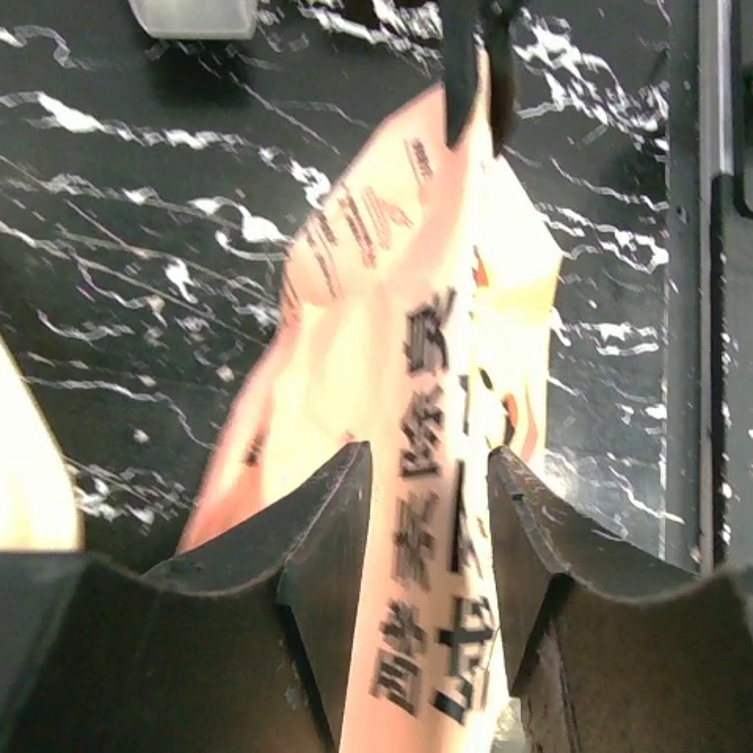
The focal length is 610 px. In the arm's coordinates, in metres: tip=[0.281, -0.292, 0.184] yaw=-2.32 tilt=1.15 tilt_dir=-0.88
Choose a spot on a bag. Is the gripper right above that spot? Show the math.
Bag: at (410, 349)
Going straight down, the gripper lands at: (412, 468)
Gap right in the image ≈ 0.001 m
Gap up in the image ≈ 0.038 m
Image right, in the arm's axes = (cos(yaw), sin(yaw)) = (cos(-2.32), sin(-2.32)) = (-0.681, -0.732)
Image up, in the arm's axes = (-sin(yaw), cos(yaw)) = (0.732, -0.681)
Move = gap right × image right + gap up × image up = 0.001 × (-0.681, -0.732) + 0.038 × (0.732, -0.681) = (0.027, -0.027) m
Goal = tip + move = (0.281, -0.292) + (0.027, -0.027) = (0.308, -0.319) m
Length of the move = √(0.027² + (-0.027)²) = 0.038 m
Lined up (within 0.02 m)? 0.038 ≥ 0.02, so no
